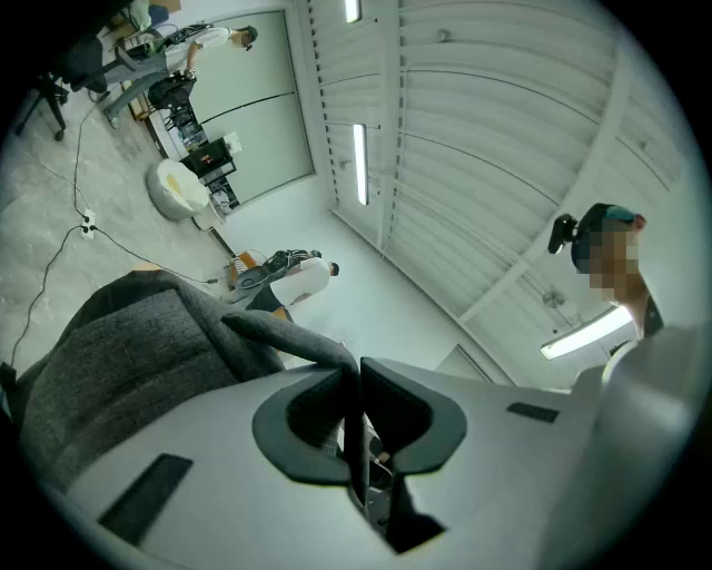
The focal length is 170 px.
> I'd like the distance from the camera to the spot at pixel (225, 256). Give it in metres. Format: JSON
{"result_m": 2.777}
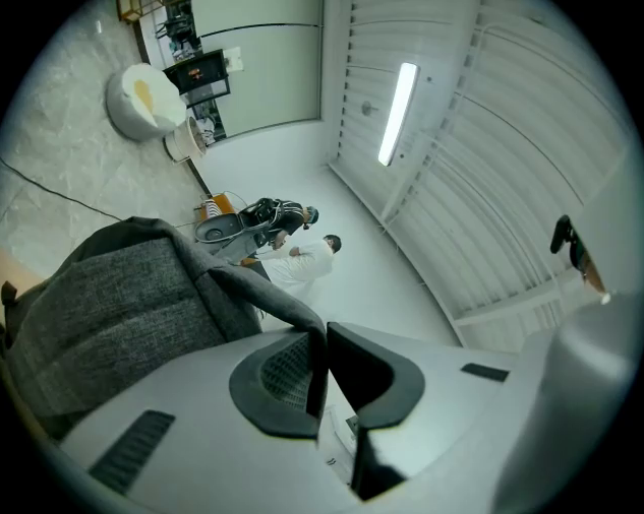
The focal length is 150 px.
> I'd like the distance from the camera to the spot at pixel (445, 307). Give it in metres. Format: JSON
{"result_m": 1.674}
